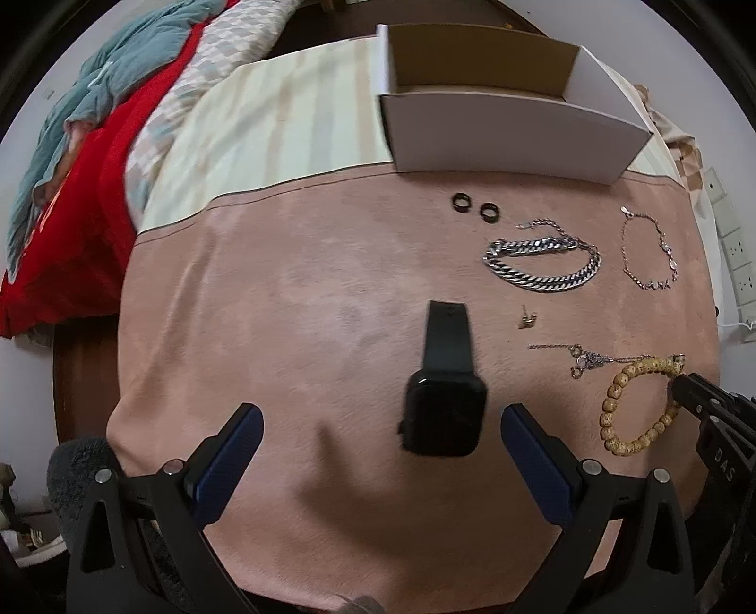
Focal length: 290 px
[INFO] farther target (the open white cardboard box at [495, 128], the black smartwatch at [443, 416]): open white cardboard box
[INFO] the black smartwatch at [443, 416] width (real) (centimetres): 3
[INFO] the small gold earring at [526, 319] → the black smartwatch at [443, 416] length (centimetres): 8
